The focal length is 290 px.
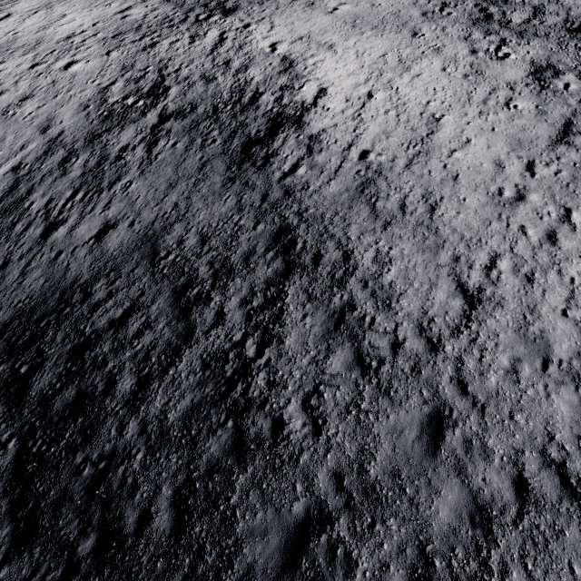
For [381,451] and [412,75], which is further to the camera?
[412,75]

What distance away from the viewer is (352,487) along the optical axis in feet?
23.4

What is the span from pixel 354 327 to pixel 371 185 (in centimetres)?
663

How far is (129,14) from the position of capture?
26891 mm

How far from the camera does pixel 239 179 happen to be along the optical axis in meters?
13.6

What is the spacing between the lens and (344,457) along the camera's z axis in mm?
7480

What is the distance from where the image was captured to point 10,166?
16.5 m

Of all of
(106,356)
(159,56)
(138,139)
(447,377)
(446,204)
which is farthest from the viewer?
(159,56)

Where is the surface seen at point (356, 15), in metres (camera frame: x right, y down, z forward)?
(5.24, -21.86, 23.12)

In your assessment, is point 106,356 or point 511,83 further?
point 511,83

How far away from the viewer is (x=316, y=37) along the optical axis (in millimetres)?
21375

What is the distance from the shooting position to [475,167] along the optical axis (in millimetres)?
12562

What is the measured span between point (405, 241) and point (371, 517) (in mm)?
8428

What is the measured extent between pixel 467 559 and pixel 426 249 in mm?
8438

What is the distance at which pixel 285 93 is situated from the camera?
56.0 feet

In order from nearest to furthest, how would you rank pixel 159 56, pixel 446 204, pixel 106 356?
pixel 106 356 → pixel 446 204 → pixel 159 56

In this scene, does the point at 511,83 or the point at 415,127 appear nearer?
the point at 415,127

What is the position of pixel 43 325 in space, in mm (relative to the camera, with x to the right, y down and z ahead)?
(-9627, 1360, 11305)

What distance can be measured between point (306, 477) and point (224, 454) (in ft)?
7.56

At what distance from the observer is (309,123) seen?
50.1ft

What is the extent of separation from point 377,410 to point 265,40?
2623 centimetres

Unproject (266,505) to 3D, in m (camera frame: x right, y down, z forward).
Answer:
(-0.60, 5.34, 7.23)

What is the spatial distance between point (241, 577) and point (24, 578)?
5.87m
